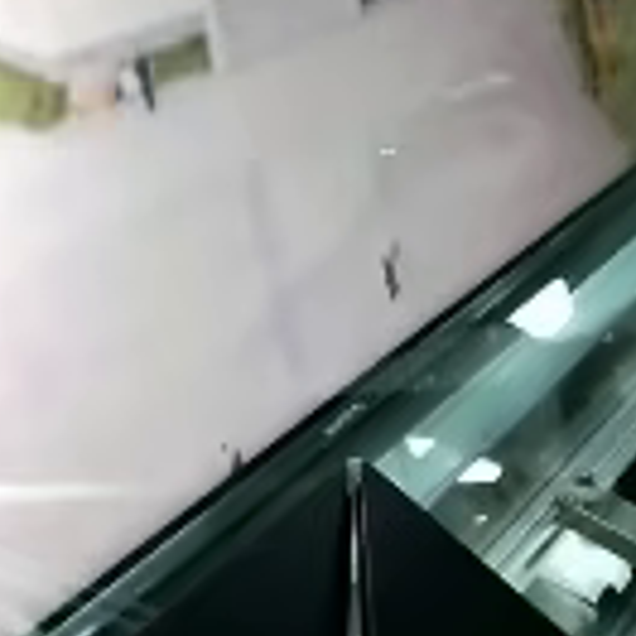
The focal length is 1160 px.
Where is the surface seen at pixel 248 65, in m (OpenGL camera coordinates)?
(-0.026, 0.093, -0.426)

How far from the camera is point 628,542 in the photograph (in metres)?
0.57

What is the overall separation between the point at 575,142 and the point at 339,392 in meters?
0.23

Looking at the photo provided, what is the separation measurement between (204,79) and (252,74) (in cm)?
2.4

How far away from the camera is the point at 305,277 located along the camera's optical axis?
469mm

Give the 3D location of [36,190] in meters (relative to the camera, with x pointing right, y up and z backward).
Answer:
(-0.088, 0.040, -0.367)

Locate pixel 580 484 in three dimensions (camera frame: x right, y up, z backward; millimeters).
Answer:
(144, -91, -629)

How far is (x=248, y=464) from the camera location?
18.39 inches

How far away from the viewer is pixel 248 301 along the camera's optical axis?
1.458 ft

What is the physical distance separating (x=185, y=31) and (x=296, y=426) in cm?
16.9

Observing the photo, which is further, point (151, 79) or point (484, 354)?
point (484, 354)

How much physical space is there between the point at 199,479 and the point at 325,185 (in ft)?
0.42

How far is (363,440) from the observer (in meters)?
0.52

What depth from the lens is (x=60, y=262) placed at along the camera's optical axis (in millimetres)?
378

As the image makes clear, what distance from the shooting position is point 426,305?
0.54m

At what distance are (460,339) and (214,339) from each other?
0.18 m

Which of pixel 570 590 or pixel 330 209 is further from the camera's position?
pixel 570 590

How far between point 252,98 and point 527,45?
0.658 ft

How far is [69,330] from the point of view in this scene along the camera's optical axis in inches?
15.14

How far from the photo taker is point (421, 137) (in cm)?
51.4
